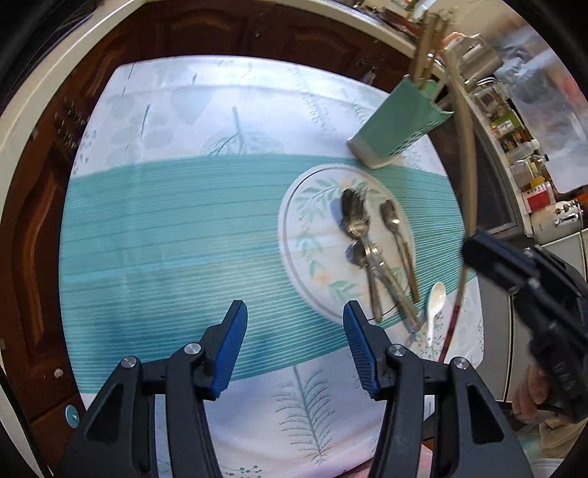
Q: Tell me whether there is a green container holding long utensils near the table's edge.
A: Yes, a pale green container with long utensils is near the table's edge.
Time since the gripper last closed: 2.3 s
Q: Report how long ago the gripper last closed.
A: 2.3 s
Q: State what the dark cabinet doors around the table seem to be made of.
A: Dark wood
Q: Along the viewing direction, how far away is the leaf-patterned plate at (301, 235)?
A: around 9.3 inches
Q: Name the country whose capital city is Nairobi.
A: Kenya
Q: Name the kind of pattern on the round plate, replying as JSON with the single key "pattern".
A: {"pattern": "leaves"}
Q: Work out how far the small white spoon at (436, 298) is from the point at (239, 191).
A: around 12.0 inches
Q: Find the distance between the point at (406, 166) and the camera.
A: around 13.7 inches
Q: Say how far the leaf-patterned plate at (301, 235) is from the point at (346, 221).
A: around 2.2 inches
